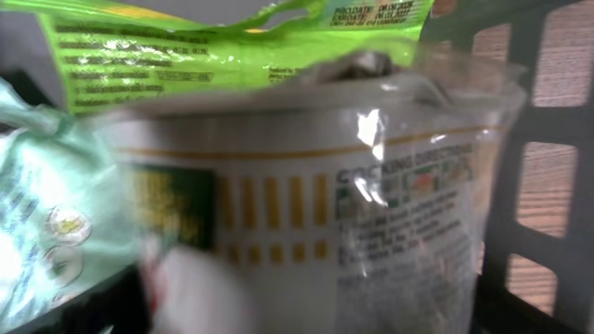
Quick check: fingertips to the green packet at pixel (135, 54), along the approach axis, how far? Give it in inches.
about 1.5 inches
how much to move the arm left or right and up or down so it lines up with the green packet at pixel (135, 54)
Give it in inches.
2.1 inches left / 2.5 inches up
